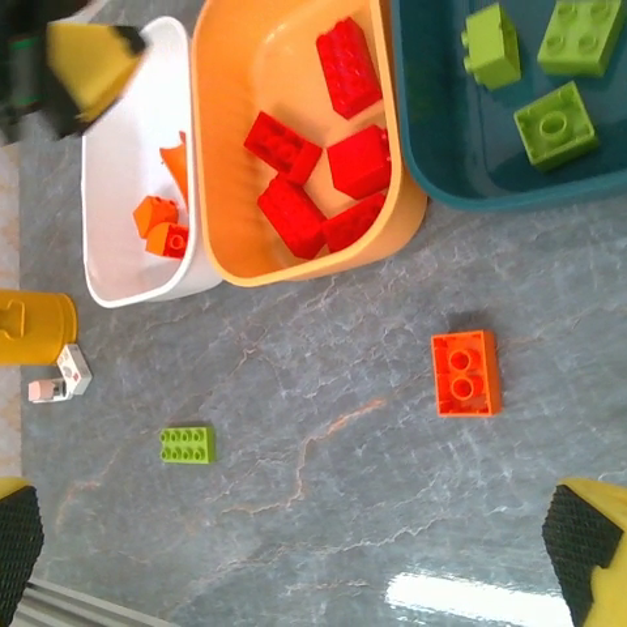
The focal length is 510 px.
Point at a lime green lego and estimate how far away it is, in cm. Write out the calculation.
Pixel: (489, 38)
Edge pixels: (468, 50), (517, 44)
Span in pixels = √((517 − 468)² + (50 − 44)²) = 49 px
Physical span ≈ 3.0 cm
Distance = focal length × physical span ÷ span in pixels = 510 × 3.0 ÷ 49 = 31.2 cm
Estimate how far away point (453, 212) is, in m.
0.33
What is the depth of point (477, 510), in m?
0.31
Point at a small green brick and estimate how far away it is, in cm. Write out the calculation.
Pixel: (585, 29)
Edge pixels: (549, 25), (615, 47)
Span in pixels = √((615 − 549)² + (47 − 25)²) = 70 px
Physical span ≈ 3.5 cm
Distance = focal length × physical span ÷ span in pixels = 510 × 3.5 ÷ 70 = 25.5 cm
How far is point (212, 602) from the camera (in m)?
0.44
